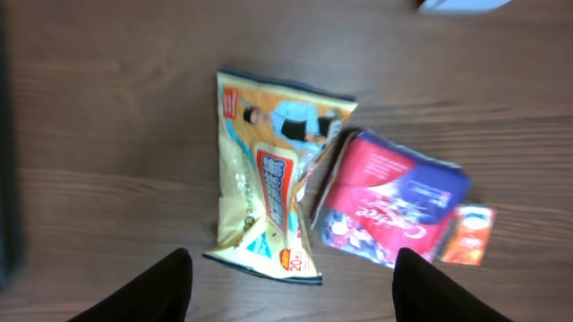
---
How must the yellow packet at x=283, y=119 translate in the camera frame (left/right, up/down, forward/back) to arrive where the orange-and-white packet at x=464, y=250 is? right by 216 mm, down by 150 mm, forward by 48 mm
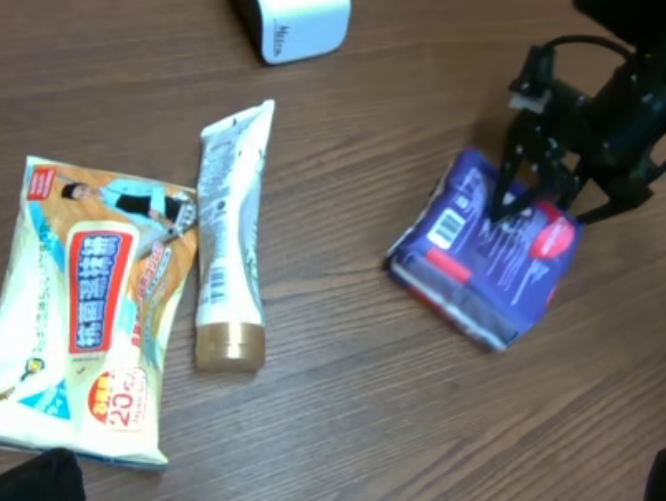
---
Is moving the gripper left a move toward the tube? yes
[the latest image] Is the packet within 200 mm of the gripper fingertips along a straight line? no
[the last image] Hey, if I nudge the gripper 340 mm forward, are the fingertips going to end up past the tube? yes
